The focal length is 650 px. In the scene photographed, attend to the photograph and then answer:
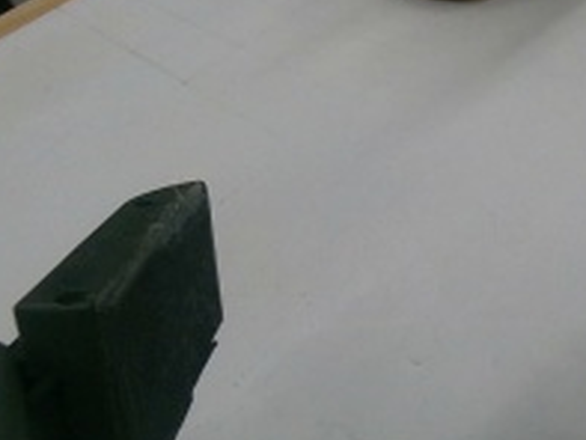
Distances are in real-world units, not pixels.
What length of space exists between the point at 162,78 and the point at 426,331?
0.187 m

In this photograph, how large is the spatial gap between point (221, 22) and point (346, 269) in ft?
0.590

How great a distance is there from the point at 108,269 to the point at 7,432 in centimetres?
2.4

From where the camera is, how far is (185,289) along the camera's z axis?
101 millimetres

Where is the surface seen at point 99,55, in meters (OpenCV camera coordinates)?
(-0.090, -0.078, 0.333)

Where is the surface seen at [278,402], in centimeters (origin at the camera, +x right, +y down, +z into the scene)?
(-0.3, 4.4, 15.6)

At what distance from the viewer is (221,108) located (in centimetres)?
26.2

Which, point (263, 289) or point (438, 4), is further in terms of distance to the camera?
point (438, 4)

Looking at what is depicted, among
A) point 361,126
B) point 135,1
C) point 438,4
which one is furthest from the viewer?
point 135,1

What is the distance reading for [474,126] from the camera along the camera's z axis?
205 millimetres

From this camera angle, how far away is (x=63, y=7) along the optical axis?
0.393m

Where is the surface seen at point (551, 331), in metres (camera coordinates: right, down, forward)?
(0.061, 0.026, 0.143)

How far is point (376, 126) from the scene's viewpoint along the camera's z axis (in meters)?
0.222

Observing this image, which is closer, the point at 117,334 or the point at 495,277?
the point at 117,334

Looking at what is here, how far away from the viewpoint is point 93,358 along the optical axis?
0.258 feet

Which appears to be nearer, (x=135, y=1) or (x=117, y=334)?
(x=117, y=334)

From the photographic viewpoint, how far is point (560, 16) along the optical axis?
0.232 metres

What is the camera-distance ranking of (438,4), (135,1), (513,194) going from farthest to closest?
1. (135,1)
2. (438,4)
3. (513,194)

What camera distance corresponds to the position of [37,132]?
295 mm

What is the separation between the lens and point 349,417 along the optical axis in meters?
0.146

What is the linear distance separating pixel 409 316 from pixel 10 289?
0.441 ft

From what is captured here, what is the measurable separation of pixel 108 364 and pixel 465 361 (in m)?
0.092

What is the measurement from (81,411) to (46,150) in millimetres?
219
